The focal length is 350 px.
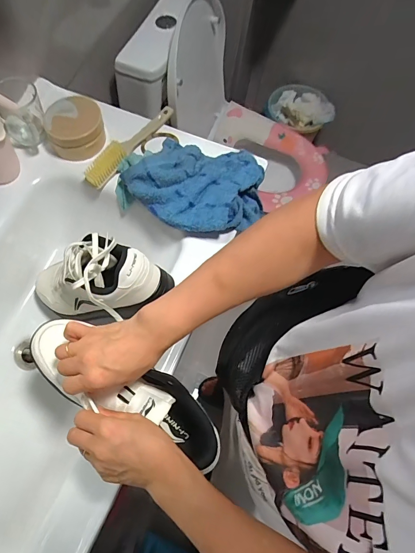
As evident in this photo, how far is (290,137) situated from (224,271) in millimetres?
1109

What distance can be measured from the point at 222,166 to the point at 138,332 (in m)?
0.36

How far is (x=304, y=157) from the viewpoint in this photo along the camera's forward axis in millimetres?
1300

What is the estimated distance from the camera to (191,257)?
63.9 centimetres

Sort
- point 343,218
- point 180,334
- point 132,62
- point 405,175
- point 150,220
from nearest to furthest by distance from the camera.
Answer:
1. point 405,175
2. point 343,218
3. point 180,334
4. point 150,220
5. point 132,62

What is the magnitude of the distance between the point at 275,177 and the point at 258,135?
159 mm

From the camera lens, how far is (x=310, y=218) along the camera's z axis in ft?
1.08

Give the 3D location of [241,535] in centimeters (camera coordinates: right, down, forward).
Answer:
(2.8, 22.5, 28.1)

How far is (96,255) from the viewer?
50.9cm

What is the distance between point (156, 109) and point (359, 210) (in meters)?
0.88

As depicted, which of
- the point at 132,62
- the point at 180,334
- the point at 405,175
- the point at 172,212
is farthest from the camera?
the point at 132,62

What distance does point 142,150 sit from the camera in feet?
2.20

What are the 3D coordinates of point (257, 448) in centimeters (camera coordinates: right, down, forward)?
(5.0, 18.0, 35.0)

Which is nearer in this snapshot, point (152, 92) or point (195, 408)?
point (195, 408)

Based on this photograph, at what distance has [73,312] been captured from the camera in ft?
1.83

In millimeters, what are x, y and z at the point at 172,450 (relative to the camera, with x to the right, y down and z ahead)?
(-37, 179, 333)

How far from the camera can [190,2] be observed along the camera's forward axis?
1.04m

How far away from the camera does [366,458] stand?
0.790 ft

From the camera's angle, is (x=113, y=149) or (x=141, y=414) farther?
(x=113, y=149)

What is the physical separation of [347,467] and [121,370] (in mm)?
218

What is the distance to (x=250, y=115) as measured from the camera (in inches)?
51.58

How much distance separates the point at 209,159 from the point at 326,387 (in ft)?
1.55
